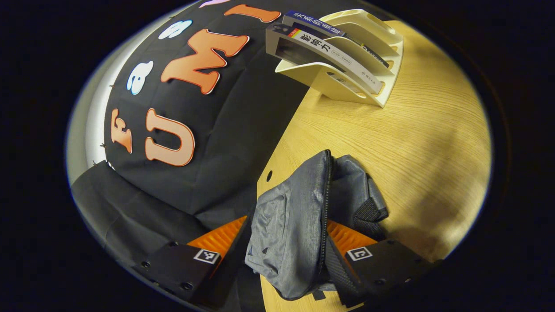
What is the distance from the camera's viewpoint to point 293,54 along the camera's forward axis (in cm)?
24.1

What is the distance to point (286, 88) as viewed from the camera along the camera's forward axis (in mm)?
616

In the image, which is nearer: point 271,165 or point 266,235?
point 266,235

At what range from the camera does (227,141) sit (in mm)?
675

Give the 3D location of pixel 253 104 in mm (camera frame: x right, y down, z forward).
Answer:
(-112, -273, 619)

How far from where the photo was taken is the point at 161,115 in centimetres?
50.5

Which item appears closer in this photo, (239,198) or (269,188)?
(269,188)

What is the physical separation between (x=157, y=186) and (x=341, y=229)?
3.530 ft

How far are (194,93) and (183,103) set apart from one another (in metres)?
0.08

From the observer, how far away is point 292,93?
25.01 inches

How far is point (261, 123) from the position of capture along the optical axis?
67.3cm

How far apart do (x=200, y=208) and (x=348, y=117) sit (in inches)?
41.94

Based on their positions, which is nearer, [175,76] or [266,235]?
[266,235]

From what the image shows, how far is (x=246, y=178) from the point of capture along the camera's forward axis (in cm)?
81.2

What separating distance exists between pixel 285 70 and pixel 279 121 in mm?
422

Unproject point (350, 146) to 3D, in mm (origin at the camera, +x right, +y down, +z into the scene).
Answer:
(142, -22, 249)

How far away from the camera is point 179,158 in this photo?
25.52 inches

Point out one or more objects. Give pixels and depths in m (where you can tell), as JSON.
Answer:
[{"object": "white bookshelf", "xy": [349, 81], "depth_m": 0.169}, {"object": "wooden table", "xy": [416, 143]}, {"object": "grey schoolbag", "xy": [283, 228]}]
